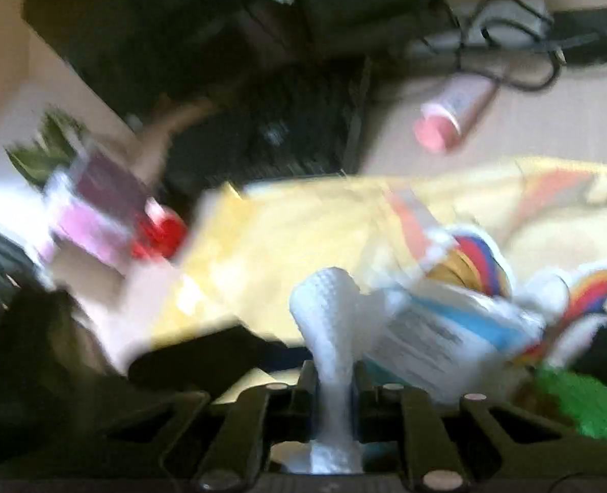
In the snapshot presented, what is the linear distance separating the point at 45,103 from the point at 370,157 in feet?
3.762

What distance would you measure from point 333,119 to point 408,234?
142 millimetres

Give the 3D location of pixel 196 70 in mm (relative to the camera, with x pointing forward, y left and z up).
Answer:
(445, 141, 230)

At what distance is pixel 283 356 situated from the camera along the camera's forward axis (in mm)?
207

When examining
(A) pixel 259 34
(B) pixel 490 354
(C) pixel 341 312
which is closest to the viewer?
(C) pixel 341 312

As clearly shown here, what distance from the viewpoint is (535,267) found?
19.1cm

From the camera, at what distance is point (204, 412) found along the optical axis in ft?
0.258

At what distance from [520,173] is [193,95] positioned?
0.447m

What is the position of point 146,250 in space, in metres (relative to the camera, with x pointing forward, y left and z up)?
(0.483, 0.212, -0.001)

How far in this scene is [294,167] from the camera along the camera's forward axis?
14.45 inches

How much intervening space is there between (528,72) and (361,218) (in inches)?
7.99

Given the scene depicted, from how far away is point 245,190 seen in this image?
1.431 feet

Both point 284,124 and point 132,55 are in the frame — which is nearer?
point 284,124

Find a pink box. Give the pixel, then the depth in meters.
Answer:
(96, 202), 0.579 meters

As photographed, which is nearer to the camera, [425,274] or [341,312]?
[341,312]

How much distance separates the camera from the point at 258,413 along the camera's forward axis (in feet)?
0.252

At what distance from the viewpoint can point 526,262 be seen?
197 millimetres

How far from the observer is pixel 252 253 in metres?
0.366
